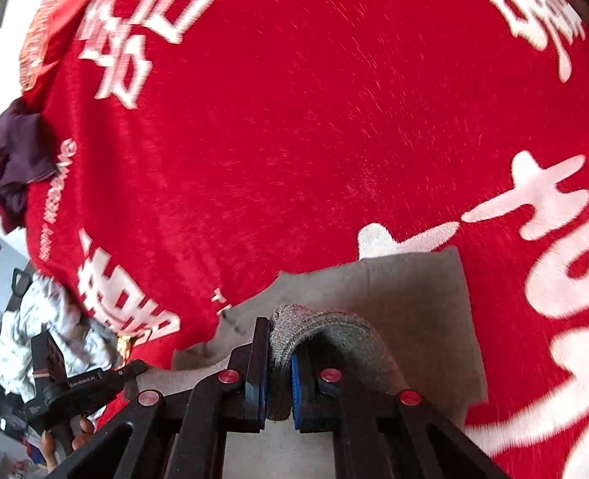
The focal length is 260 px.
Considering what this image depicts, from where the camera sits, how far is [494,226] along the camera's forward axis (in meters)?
0.179

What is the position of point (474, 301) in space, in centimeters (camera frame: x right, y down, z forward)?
(13.6, 4.3, 15.7)

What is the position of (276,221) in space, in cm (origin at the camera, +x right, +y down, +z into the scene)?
(-2.0, -2.0, 29.1)

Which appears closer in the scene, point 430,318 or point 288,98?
point 430,318

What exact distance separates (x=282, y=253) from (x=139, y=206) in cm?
23.7

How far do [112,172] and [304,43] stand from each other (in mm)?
329

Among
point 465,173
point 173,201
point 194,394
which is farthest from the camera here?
point 173,201

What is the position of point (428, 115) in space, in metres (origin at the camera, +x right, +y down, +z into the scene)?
(0.123, -0.115, 0.195)

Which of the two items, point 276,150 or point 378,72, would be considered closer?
point 378,72

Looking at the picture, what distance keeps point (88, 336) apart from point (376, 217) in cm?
79.7

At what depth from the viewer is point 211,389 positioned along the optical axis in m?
0.067

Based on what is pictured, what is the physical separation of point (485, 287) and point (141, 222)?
44.7 centimetres

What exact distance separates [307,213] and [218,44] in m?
0.206

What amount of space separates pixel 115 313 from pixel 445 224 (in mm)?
672

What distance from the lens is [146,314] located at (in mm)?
503

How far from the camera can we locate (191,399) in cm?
6.1

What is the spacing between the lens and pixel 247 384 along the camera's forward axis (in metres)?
0.073

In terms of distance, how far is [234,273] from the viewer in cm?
35.6

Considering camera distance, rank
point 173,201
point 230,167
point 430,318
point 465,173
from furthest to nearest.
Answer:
point 173,201, point 230,167, point 465,173, point 430,318

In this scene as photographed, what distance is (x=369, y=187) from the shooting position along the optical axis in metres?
0.248

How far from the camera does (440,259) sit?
7.14 inches

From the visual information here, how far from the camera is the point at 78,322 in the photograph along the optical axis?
549 millimetres

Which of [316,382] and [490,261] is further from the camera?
[490,261]
